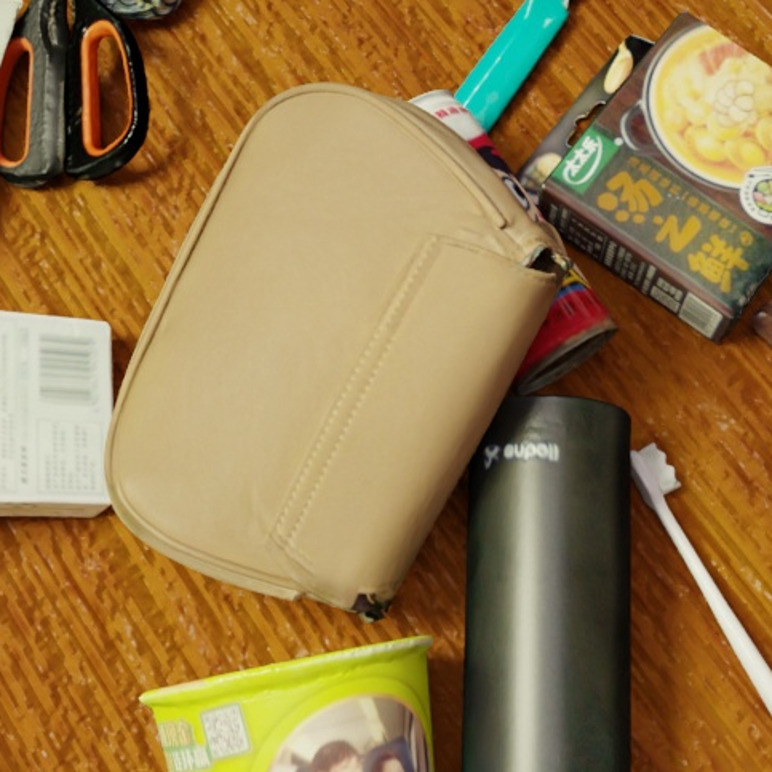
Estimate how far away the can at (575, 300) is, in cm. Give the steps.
Edges: (449, 91), (553, 382)
Actual size ≈ 13.7 cm
Size in the image = √((553 − 449)² + (382 − 91)²) = 309 px
Focal length ≈ 1470 px
Distance = focal length × actual size ÷ size in the image = 1470 × 13.7 ÷ 309 = 65.2 cm
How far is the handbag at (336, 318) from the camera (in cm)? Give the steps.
Edges: (434, 118), (207, 577)
Actual size ≈ 20.8 cm
Size in the image = √((434 − 207)² + (577 − 118)²) = 512 px
Distance = focal length × actual size ÷ size in the image = 1470 × 20.8 ÷ 512 = 59.7 cm
